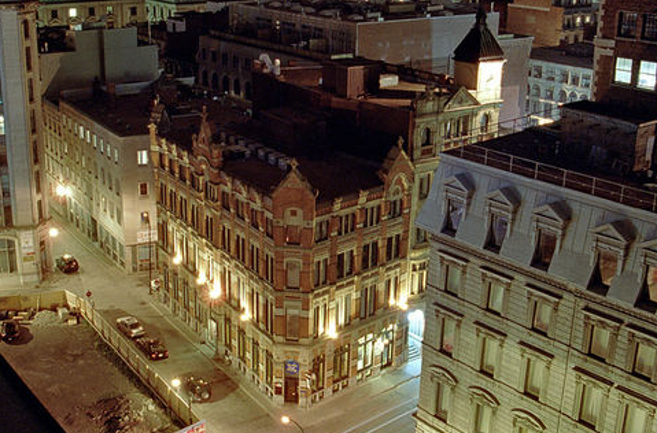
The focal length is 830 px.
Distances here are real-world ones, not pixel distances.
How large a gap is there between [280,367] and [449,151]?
975 inches

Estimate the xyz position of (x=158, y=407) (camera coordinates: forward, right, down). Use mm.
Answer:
(62980, -13002, 14620)

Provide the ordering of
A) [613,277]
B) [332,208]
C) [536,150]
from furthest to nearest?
[332,208]
[536,150]
[613,277]

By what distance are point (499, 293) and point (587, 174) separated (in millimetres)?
7665

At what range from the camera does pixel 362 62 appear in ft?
258

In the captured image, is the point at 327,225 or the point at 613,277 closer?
the point at 613,277

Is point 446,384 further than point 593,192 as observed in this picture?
Yes

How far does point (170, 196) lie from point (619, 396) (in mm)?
45689

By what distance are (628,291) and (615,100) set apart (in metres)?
20.1

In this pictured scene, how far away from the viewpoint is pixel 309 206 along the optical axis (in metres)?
59.2

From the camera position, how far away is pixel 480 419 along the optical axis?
47.2 metres

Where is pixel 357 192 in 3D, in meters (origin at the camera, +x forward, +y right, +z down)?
(62.57, 2.13, -1.81)

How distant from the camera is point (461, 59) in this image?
76.9 meters

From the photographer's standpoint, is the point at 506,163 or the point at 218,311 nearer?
the point at 506,163

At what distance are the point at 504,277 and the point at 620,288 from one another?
6479 millimetres

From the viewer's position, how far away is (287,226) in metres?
59.9

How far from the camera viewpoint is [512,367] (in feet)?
147

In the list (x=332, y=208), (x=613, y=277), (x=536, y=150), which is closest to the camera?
(x=613, y=277)

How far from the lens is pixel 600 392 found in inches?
1621

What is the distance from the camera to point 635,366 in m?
39.8

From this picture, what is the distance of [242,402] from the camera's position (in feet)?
211

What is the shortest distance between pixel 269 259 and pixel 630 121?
27.7 m

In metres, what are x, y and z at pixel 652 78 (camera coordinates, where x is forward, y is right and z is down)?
(52.75, 19.95, -8.54)
